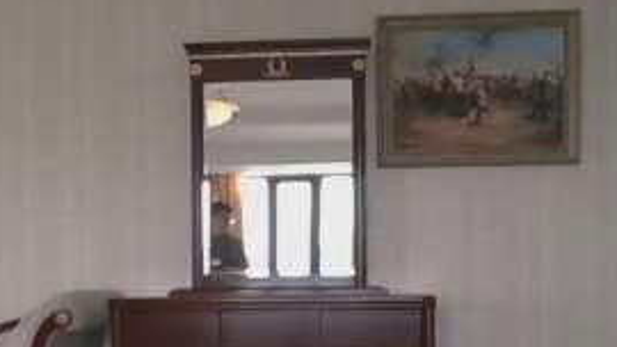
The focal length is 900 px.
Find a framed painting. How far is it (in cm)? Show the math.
Pixel: (476, 87)
Edges: (375, 91), (579, 87)
Apparent span = sqrt((579 - 375)^2 + (91 - 87)^2) = 204 px
True span ≈ 79.7 cm
Depth = focal length * true span / apparent span = 900 * 79.7 / 204 = 351.6 cm
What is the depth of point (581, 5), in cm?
353.3
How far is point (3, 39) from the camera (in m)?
3.70
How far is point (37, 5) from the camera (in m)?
3.69
